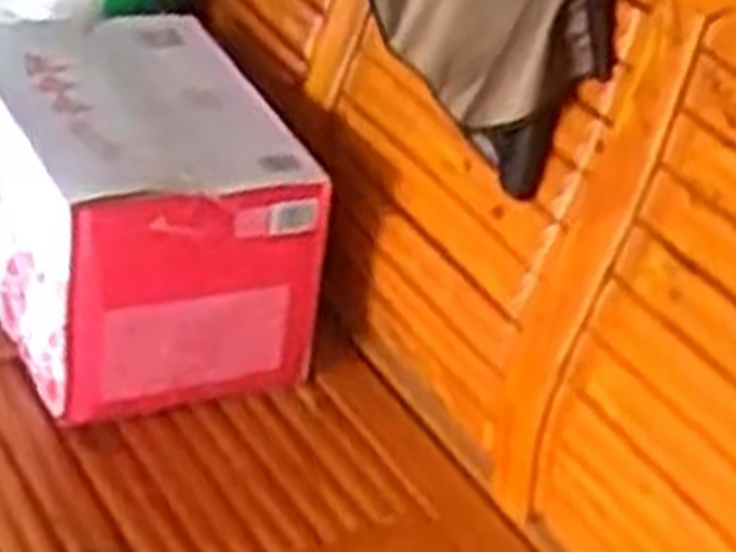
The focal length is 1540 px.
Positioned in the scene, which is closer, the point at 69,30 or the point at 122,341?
the point at 122,341

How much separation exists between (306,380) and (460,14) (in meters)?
0.409

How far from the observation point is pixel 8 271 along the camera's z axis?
5.073ft

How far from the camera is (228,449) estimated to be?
5.013 feet

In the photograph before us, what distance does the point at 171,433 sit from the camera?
1.516 meters

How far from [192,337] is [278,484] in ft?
0.536

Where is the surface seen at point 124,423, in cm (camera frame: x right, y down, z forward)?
(-23.1, 14.0, 152.1)

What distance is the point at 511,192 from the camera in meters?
1.437

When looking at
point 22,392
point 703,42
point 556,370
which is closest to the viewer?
point 703,42

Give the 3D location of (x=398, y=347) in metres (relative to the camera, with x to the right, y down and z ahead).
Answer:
(0.032, 0.073, 1.602)

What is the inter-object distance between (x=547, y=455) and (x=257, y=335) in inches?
13.20

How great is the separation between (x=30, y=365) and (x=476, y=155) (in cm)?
47.4

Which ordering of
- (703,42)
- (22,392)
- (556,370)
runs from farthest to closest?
(22,392), (556,370), (703,42)

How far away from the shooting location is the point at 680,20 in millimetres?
1246

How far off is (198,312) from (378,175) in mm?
225

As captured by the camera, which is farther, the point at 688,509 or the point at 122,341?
the point at 122,341

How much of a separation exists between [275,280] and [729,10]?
551mm

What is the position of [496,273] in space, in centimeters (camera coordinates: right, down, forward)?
(12.5, -0.3, 150.3)

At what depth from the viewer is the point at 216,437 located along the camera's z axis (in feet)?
5.014

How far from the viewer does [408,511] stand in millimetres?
1462

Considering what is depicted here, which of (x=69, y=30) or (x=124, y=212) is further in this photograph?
(x=69, y=30)

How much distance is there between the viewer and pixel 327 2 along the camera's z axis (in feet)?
5.442

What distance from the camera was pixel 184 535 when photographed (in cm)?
142.4
